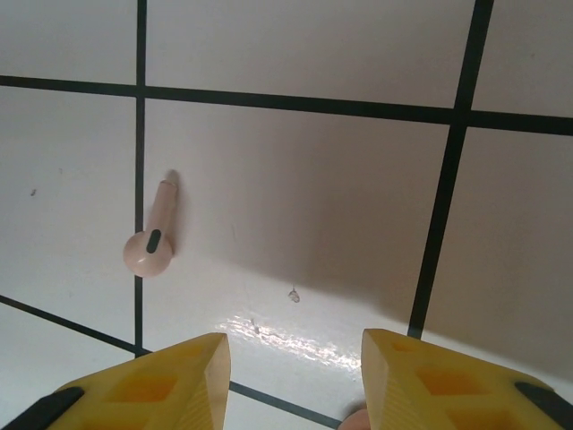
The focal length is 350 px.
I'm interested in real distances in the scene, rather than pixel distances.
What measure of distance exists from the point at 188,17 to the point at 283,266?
0.082 m

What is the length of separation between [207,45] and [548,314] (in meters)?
0.120

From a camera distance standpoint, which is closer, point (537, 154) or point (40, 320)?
point (537, 154)

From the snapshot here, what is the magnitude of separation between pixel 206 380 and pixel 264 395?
0.060 meters

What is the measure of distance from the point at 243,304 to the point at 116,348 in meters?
0.067

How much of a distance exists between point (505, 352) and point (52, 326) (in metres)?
0.178

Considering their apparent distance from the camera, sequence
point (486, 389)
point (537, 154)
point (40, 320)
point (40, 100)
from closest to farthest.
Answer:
point (486, 389)
point (537, 154)
point (40, 100)
point (40, 320)

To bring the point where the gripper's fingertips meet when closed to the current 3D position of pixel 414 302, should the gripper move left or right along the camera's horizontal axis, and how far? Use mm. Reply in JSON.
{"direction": "right", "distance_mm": 34}

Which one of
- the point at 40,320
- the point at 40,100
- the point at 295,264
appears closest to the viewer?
the point at 295,264

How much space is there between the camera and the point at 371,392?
0.084 m

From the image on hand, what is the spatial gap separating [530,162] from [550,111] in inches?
0.47

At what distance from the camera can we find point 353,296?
0.106 m

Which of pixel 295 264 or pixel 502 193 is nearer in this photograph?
pixel 502 193

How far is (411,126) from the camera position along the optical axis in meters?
0.092

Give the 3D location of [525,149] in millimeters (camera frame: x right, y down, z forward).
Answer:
(57, -17, 84)

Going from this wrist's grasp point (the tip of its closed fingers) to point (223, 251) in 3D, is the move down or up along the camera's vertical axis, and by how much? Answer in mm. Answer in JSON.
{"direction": "up", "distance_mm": 23}

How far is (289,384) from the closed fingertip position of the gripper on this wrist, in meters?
0.034

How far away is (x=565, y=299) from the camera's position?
3.40 inches

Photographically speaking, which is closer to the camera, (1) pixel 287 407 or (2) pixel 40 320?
(1) pixel 287 407

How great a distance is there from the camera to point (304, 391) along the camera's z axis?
0.118 meters

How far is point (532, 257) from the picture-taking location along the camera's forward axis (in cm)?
8.7

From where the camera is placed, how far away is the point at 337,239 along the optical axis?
104 millimetres

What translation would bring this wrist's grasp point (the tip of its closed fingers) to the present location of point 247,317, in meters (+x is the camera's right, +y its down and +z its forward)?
(-0.015, -0.001, 0.027)

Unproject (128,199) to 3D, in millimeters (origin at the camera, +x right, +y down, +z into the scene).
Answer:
(-58, -7, 130)

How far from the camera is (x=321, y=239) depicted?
0.106 m

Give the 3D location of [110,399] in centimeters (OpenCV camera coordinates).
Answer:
(-3.1, 3.1, 6.1)

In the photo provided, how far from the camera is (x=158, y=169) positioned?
122 millimetres
